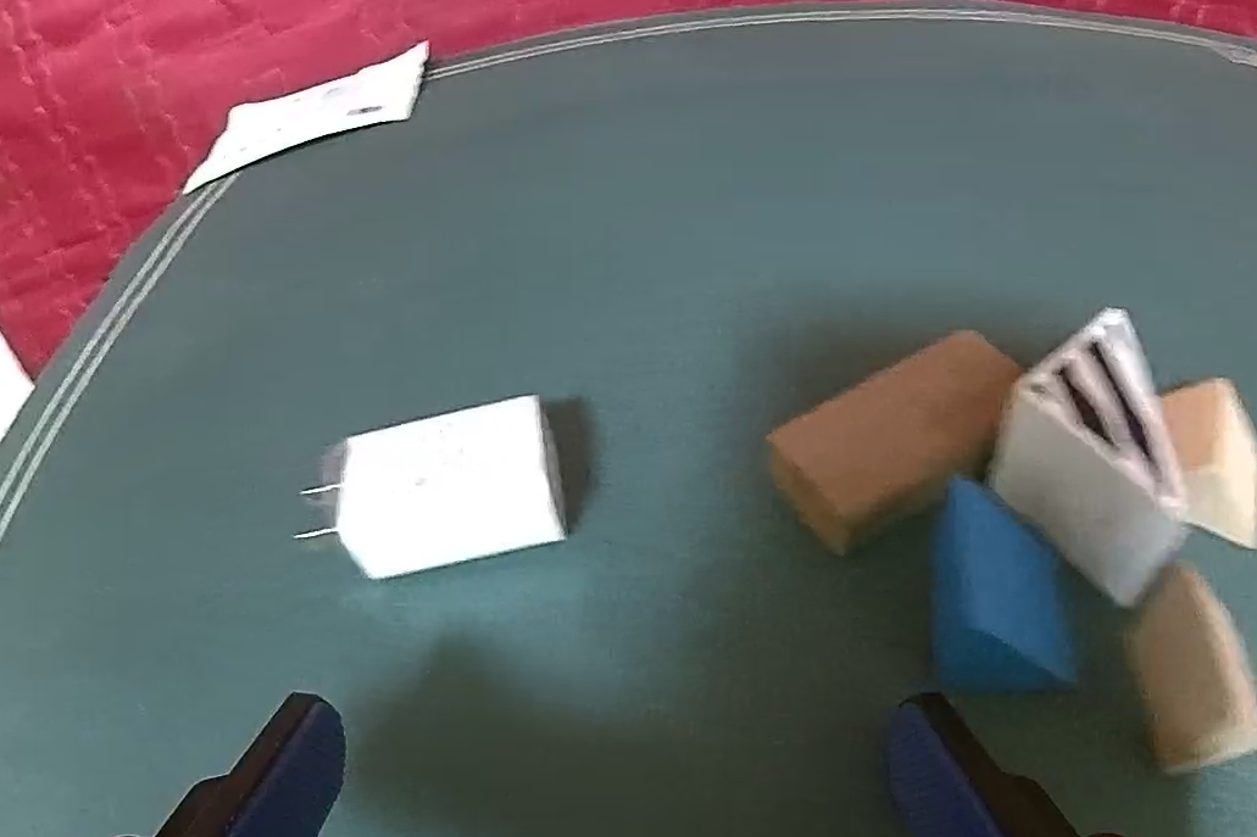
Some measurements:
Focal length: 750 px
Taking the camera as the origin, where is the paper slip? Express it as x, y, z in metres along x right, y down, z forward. (-0.139, -0.230, 0.376)
